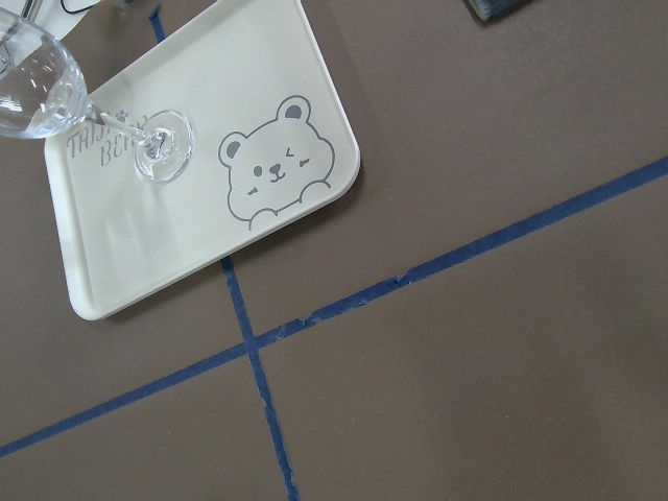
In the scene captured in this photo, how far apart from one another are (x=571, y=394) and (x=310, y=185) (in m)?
0.230

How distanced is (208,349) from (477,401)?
0.707ft

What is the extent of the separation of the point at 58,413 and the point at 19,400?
0.198ft

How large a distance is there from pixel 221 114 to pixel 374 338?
0.238 m

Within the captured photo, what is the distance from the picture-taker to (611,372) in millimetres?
283

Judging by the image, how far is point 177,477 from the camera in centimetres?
39.2

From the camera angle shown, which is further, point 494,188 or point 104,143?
point 104,143

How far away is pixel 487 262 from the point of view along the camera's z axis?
31.9 centimetres

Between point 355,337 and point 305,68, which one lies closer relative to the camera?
point 355,337

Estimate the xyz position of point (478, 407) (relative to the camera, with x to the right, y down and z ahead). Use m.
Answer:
(0.092, 0.102, 0.309)

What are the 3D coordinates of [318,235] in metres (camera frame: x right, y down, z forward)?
(-0.013, -0.010, 0.372)

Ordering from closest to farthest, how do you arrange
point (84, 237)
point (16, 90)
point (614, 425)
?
point (614, 425) → point (16, 90) → point (84, 237)

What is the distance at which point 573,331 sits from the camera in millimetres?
294

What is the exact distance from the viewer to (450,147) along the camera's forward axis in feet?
1.118

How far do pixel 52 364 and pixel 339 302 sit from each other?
30.9 cm

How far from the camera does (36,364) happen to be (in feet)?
1.572

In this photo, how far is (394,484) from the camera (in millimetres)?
323

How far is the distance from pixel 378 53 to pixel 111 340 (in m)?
0.343

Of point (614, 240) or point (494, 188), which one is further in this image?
point (494, 188)

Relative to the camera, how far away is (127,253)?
0.447 m

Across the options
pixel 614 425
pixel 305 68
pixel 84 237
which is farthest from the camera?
pixel 84 237

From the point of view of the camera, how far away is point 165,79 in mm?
459

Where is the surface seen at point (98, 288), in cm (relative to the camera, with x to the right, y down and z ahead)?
(-22.3, 3.7, 45.5)
